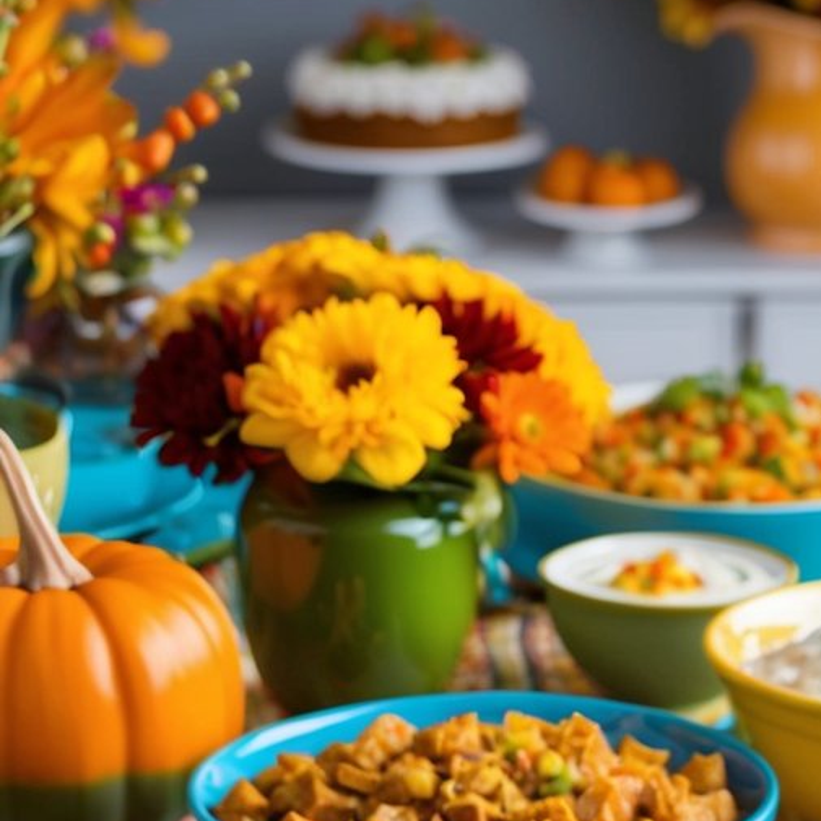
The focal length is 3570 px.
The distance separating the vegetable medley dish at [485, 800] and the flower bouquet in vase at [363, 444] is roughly 0.3 meters.
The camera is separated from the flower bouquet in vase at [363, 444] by 1.8 meters.
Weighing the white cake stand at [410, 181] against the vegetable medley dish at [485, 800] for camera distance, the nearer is the vegetable medley dish.
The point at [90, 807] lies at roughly 1.7 meters from the camera.
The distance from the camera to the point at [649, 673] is 1.9 meters.
